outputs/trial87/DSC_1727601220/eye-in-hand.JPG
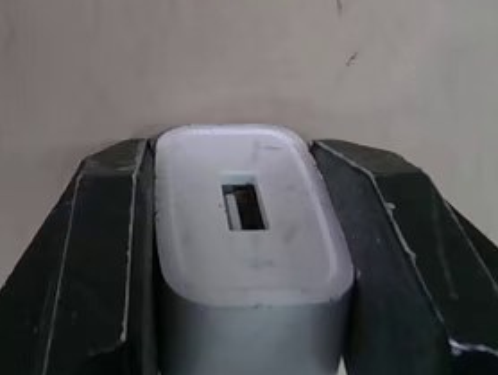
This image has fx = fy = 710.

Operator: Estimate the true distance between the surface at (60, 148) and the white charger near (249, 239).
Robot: 3.4 cm.
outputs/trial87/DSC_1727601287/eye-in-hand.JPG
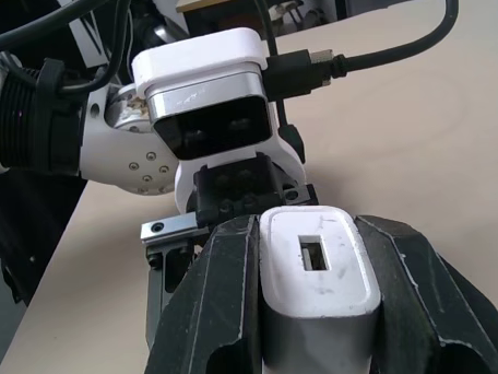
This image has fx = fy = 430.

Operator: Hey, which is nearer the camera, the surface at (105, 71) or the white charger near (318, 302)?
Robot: The white charger near (318, 302).
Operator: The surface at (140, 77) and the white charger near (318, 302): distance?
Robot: 11.3 cm.
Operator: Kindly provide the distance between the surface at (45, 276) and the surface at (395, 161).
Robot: 24.4 cm.
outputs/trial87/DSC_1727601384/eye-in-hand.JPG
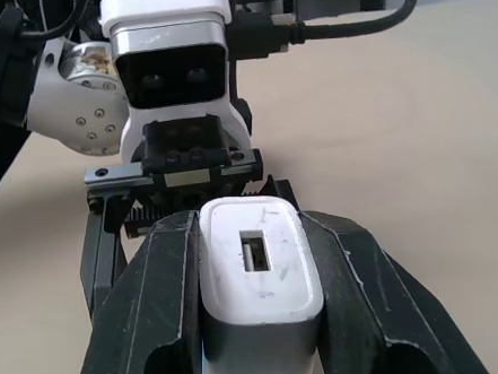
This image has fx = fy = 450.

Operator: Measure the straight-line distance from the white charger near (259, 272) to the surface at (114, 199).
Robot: 11.5 cm.
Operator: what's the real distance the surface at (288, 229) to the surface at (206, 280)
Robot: 2.2 cm.
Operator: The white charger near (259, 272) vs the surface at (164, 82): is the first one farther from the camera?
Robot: No.
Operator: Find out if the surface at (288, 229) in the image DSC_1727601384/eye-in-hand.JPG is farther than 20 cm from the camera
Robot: No.
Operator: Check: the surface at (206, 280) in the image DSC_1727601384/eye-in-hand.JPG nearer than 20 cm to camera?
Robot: Yes.
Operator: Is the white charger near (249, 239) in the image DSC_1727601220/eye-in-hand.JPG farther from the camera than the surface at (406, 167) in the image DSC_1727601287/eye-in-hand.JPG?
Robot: No.
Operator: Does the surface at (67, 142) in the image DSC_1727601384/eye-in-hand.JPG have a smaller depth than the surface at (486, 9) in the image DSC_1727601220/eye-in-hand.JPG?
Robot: No.
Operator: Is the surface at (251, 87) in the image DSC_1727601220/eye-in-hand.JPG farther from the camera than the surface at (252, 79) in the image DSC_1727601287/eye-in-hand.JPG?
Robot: No.
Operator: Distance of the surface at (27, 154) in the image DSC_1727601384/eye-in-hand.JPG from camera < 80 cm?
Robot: Yes.
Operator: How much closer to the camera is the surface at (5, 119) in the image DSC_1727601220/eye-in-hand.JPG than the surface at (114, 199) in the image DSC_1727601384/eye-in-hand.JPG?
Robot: 8.6 cm.
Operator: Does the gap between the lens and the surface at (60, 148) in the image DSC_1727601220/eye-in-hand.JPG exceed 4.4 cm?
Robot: Yes.
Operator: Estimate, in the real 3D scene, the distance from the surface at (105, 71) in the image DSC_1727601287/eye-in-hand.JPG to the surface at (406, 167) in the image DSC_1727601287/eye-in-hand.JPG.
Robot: 19.5 cm.
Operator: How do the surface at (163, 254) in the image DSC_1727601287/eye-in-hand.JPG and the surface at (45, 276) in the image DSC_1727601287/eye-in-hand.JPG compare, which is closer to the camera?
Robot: The surface at (163, 254) in the image DSC_1727601287/eye-in-hand.JPG.
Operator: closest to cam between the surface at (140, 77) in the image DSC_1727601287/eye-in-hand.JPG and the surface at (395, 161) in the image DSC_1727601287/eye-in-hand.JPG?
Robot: The surface at (140, 77) in the image DSC_1727601287/eye-in-hand.JPG.
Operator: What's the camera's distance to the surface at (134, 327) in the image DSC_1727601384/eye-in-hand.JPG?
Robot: 6.0 cm.
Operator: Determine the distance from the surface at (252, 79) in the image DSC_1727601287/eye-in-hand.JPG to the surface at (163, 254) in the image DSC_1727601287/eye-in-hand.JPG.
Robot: 8.2 cm.
